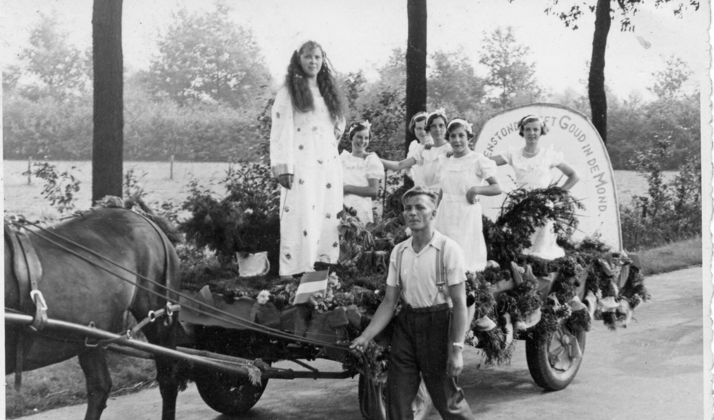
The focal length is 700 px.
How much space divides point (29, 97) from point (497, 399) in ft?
14.7

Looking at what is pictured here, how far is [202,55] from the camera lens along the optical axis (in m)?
7.25

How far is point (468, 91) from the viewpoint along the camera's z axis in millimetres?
9797

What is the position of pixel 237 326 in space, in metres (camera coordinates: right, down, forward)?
(-0.67, 0.65, 3.90)

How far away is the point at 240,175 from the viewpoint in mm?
7477

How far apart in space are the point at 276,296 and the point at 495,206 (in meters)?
3.46

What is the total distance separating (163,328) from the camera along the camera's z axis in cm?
418

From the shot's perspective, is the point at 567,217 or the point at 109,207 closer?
the point at 109,207

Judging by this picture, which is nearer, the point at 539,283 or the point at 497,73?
the point at 539,283

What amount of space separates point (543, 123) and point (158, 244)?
11.8 ft

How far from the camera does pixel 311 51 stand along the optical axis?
4.71 meters

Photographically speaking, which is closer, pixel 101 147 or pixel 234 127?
pixel 101 147

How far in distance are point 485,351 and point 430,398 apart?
50 cm

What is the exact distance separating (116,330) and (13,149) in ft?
9.75

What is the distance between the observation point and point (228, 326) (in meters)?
3.92

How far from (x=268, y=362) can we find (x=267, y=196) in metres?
1.90

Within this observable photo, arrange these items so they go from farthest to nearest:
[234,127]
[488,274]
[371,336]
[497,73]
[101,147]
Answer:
[497,73]
[234,127]
[101,147]
[488,274]
[371,336]

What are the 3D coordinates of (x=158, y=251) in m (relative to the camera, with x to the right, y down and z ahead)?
(-1.20, 0.25, 4.22)

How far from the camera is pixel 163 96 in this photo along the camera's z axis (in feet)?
23.4

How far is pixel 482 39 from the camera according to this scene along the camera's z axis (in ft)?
29.5

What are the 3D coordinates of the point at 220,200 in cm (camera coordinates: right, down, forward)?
(-90, -6, 460)

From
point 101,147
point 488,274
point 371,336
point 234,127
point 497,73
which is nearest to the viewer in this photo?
point 371,336

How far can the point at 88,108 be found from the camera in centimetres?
632
